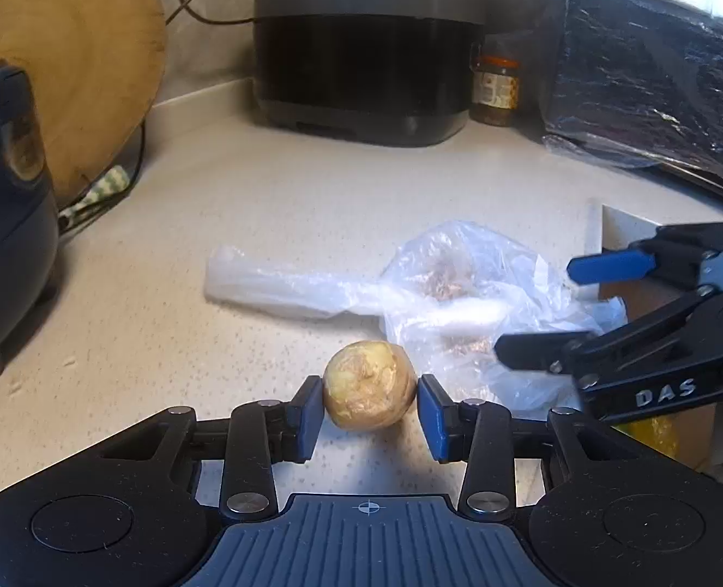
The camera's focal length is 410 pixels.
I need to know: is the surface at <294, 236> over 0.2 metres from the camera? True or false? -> True
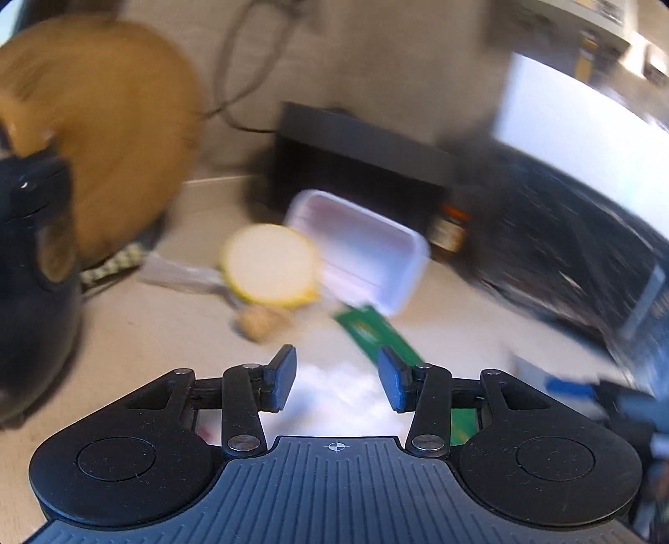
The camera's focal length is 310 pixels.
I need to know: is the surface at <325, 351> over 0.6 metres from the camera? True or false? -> False
